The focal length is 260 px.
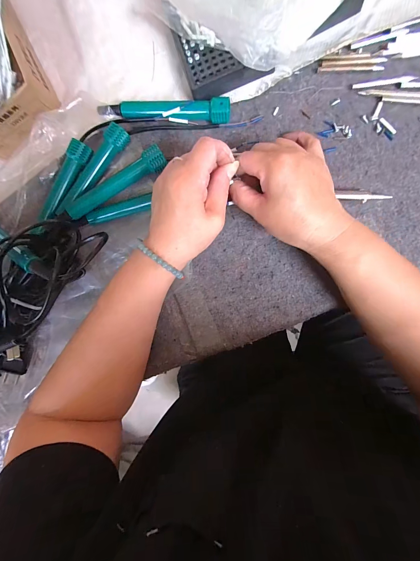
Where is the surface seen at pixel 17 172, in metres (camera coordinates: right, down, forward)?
(-0.212, -0.119, 0.281)

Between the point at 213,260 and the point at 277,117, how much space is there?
0.167 m

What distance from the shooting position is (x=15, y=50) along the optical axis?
0.852ft

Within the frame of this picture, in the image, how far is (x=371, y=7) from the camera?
0.846 feet

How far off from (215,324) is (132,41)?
1.107ft

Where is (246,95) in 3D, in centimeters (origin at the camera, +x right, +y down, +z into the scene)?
(3.9, -19.9, 27.4)

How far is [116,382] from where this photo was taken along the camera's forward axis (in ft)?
0.796

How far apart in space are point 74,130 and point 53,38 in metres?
0.138

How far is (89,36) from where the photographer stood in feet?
0.992

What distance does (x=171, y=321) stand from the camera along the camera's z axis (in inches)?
11.23

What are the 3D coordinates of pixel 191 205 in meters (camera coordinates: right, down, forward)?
(-0.015, -0.061, 0.208)

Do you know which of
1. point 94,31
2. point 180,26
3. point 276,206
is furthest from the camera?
point 94,31

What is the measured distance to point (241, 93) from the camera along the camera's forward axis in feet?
0.904

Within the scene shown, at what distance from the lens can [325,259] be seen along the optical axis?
0.217 metres

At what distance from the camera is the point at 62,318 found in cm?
30.0

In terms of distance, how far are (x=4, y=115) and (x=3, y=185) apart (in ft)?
0.234

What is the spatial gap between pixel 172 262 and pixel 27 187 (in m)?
0.193

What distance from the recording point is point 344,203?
262 millimetres

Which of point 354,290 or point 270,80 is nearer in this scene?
point 354,290

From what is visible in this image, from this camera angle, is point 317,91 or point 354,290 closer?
point 354,290

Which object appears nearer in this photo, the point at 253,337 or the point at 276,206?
the point at 276,206

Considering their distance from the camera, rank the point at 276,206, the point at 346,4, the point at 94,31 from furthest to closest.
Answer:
the point at 94,31
the point at 346,4
the point at 276,206

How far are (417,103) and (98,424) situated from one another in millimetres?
442
